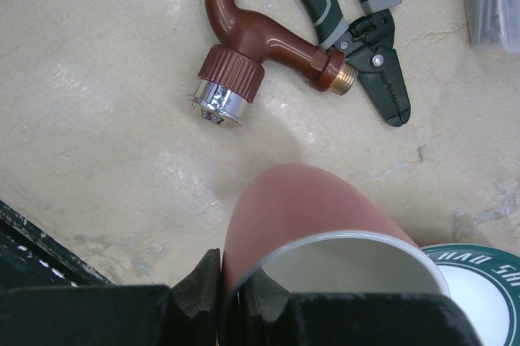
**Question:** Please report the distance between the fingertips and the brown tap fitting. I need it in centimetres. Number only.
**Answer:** 12.3

